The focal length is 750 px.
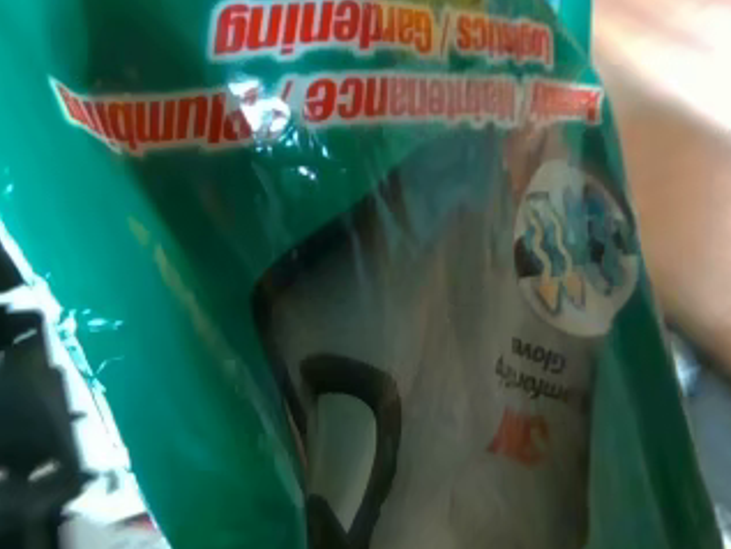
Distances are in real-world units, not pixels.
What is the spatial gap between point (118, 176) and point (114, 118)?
0.011 m

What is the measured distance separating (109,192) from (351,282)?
3.7 centimetres

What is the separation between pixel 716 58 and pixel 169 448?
305 millimetres

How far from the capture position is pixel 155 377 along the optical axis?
6.5 centimetres

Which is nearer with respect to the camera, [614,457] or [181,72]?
[181,72]

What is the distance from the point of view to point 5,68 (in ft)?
0.219

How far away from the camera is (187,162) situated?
8.2cm

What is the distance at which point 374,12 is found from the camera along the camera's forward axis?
96 millimetres

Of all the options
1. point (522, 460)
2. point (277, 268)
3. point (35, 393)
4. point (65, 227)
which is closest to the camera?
point (65, 227)

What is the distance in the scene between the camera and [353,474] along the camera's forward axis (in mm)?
95

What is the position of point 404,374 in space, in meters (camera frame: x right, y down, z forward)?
(0.005, 0.013, 0.101)

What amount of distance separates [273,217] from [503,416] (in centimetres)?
4.7

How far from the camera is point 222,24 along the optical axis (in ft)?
0.278

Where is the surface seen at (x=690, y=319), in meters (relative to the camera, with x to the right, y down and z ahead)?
(0.146, 0.020, 0.363)

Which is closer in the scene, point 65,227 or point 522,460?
point 65,227

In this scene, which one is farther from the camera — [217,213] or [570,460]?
[570,460]

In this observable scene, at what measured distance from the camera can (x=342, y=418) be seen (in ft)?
0.310

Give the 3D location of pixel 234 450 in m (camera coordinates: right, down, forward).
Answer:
(-0.012, 0.016, 0.066)

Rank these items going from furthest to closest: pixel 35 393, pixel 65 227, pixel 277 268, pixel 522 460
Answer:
1. pixel 35 393
2. pixel 522 460
3. pixel 277 268
4. pixel 65 227

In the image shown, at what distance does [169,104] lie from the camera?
8.1 cm

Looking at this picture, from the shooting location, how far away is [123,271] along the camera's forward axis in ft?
0.217
